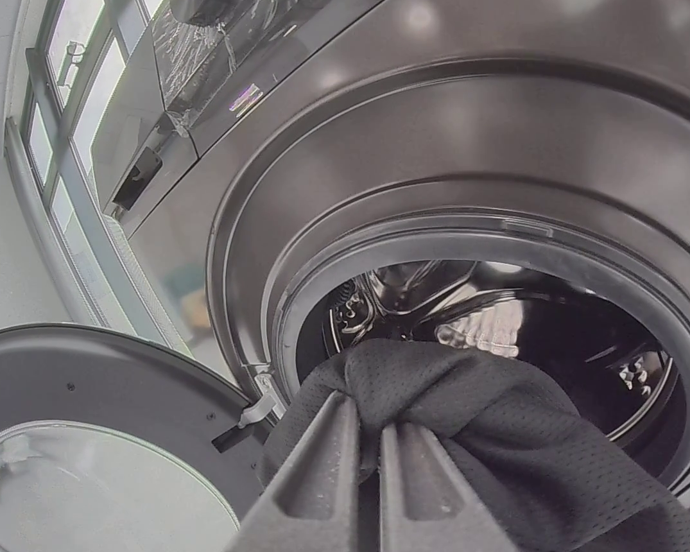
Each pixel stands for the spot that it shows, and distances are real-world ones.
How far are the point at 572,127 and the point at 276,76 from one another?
0.463 ft

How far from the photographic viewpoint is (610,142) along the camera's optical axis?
0.10 m

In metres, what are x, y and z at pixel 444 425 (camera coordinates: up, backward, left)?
(-0.036, -0.076, -0.023)

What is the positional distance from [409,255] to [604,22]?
13.4 centimetres

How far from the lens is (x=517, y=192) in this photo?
132mm

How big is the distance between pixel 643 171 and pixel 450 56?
0.09 metres

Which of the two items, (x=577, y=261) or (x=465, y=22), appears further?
(x=577, y=261)

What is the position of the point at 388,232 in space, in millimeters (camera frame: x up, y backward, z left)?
(22, -169, -22)

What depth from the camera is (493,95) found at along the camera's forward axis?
113mm

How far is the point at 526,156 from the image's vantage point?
121mm

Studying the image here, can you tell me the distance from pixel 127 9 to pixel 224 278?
1.73 m

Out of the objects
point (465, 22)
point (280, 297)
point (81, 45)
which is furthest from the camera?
point (81, 45)

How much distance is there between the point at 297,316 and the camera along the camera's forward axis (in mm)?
239

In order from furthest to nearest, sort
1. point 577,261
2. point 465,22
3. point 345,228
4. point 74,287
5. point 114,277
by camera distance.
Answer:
point 74,287, point 114,277, point 345,228, point 577,261, point 465,22

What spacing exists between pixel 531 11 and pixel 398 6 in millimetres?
53

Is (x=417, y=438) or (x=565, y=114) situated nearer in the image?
(x=417, y=438)

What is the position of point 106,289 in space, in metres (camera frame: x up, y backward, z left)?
(-0.170, -2.377, 1.905)

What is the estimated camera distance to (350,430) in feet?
0.24

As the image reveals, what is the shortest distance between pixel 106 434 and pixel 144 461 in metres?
0.04

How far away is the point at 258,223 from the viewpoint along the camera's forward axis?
22.0cm

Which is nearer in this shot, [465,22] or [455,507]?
[455,507]

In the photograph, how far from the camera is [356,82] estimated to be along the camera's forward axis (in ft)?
0.44

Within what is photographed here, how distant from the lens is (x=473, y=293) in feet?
1.61
